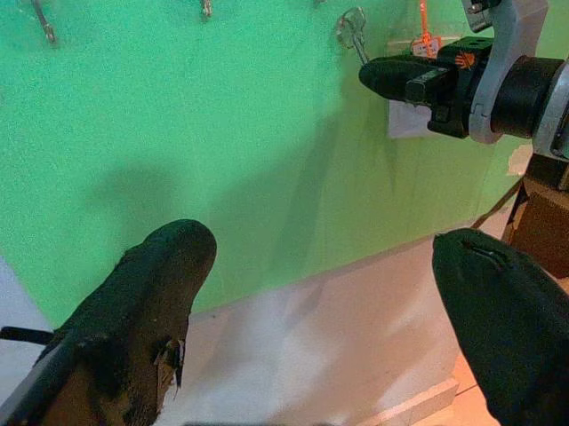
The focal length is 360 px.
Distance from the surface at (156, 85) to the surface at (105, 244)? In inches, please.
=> 5.7 in
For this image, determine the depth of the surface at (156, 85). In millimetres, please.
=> 268 mm
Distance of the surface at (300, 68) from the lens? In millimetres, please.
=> 305 mm
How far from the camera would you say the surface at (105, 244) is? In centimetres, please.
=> 31.7 cm
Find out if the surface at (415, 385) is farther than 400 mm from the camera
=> yes
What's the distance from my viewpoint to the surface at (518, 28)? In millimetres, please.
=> 208 mm
